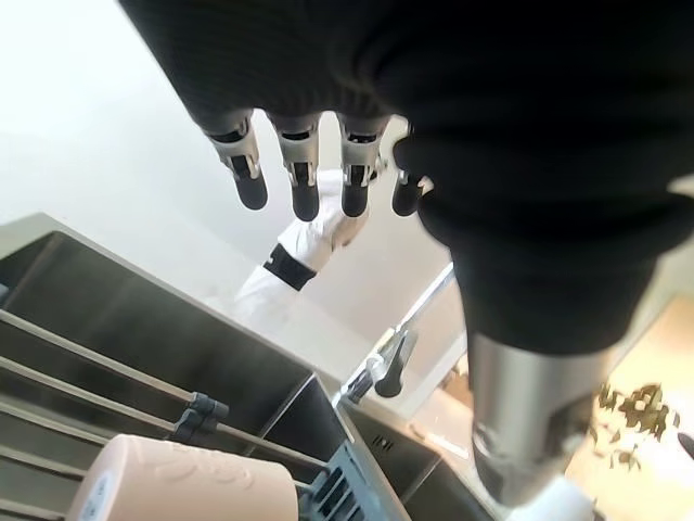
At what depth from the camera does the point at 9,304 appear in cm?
32.0

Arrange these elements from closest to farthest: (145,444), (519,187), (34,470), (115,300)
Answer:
(519,187) → (145,444) → (34,470) → (115,300)

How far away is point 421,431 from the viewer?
0.676 m

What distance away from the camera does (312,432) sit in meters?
0.463

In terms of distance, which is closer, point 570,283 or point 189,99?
point 570,283

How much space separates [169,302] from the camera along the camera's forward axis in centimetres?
41.6

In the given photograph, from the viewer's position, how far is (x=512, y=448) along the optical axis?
97 millimetres

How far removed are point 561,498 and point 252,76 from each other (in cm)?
75.8

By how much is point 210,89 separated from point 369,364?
1.615 feet

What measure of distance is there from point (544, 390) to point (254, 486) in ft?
0.719

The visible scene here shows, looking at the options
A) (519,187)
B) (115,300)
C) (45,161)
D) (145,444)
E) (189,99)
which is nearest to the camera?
(519,187)

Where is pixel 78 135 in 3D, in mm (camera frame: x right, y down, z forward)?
(-670, -349, 825)

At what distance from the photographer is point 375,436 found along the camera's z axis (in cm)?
56.8

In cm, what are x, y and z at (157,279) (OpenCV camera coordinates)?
(-23.8, 0.1, 41.1)

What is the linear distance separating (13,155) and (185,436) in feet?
2.825

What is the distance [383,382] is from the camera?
49.4cm

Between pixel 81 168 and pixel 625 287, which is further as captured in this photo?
pixel 81 168

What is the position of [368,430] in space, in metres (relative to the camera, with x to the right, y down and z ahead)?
(0.022, 0.249, 0.557)

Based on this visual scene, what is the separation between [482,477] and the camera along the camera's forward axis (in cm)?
11.5

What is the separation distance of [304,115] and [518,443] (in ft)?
0.377

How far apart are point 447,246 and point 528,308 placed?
1.9 cm

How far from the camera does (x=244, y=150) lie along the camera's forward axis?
142mm

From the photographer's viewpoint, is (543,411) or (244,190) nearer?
(543,411)
